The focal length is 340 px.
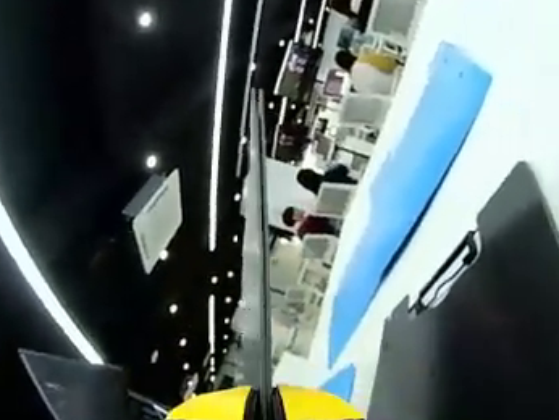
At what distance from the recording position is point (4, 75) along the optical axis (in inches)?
65.26

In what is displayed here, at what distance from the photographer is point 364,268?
582 mm

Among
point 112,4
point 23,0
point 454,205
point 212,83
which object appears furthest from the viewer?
point 212,83

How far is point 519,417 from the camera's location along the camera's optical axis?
4.04 inches

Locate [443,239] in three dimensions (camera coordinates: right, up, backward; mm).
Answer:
(156, -26, -298)

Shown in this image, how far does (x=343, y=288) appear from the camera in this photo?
714 mm

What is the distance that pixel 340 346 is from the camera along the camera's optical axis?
0.576 metres

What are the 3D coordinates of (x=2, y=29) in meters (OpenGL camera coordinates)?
(-1.818, 1.282, -1.486)

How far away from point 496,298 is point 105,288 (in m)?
4.123

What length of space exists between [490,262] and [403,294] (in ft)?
0.610

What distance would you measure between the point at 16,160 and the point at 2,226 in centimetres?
72.1

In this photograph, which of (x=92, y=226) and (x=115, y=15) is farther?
(x=92, y=226)

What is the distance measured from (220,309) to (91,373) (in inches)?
216.67

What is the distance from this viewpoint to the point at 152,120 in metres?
3.639

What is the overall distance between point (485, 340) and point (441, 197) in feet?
0.672

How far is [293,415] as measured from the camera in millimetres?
88

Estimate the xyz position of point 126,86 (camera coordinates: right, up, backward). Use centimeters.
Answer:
(-151.6, 128.3, -305.4)

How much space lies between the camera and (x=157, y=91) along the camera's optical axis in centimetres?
354.5

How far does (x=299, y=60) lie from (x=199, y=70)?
4.943ft

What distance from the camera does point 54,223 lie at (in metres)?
2.612

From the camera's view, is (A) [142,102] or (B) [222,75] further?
(B) [222,75]

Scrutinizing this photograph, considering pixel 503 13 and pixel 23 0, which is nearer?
pixel 503 13

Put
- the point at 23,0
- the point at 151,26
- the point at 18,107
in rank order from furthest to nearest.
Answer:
the point at 151,26 → the point at 18,107 → the point at 23,0
